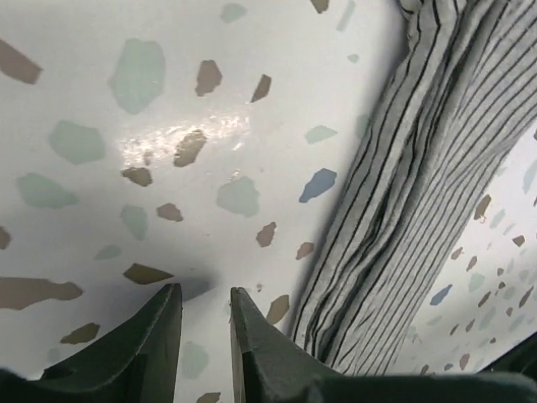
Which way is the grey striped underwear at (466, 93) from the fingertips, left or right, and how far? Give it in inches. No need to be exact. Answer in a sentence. The lateral offset of the grey striped underwear at (466, 93) from the gripper fingertips is 4 in right.
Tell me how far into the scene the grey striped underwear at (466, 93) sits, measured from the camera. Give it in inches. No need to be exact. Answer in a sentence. The distance between the lens and the grey striped underwear at (466, 93) is 6 in.
